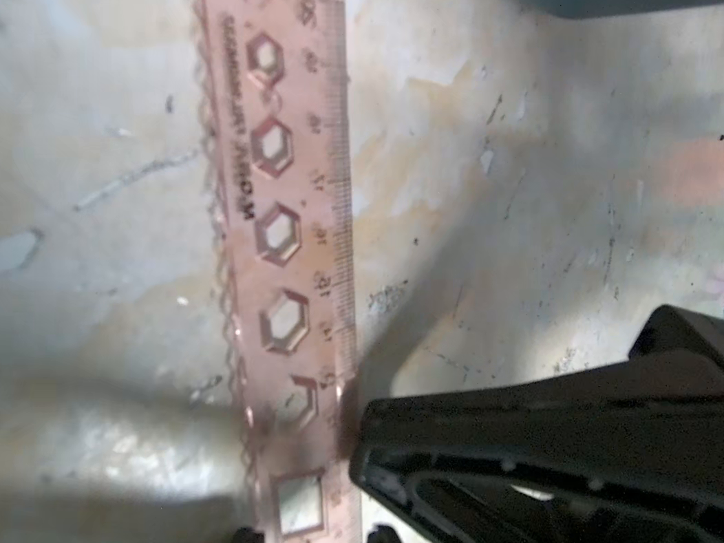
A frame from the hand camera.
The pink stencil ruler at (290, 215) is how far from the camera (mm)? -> about 89 millimetres
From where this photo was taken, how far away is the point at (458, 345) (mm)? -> about 143 millimetres
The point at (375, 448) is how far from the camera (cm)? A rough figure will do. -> about 10 centimetres
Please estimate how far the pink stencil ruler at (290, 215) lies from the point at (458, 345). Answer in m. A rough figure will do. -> about 0.08 metres
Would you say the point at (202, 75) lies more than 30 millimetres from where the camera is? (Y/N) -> Y
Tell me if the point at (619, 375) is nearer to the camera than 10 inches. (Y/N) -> Y
